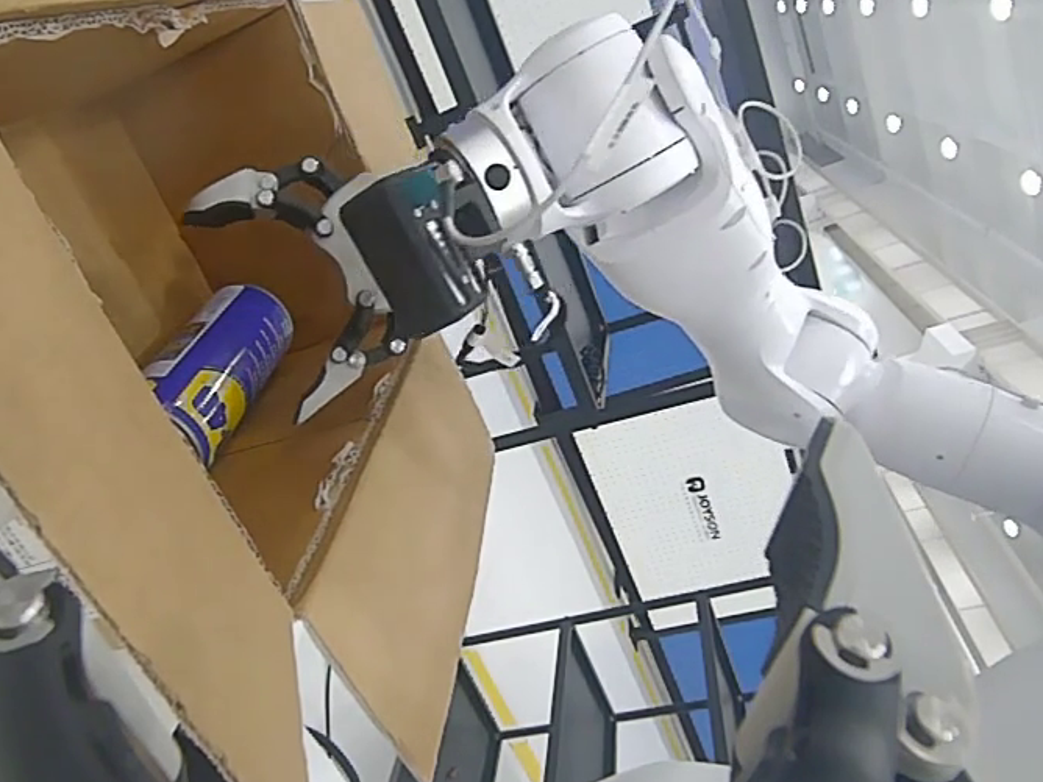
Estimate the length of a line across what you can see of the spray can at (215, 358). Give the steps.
Real size ≈ 5.8 cm
Edge pixels: (184, 331), (256, 395)
Apparent size = √((256 - 184)² + (395 - 331)²) = 96 px
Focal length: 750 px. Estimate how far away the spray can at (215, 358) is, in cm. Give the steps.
Depth = focal length · real size / apparent size = 750 · 5.8 / 96 = 45.3 cm
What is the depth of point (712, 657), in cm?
165.8
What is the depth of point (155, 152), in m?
0.52
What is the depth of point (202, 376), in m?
0.43
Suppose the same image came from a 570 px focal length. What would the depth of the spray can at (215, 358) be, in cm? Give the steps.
Depth = focal length · real size / apparent size = 570 · 5.8 / 96 = 34.4 cm
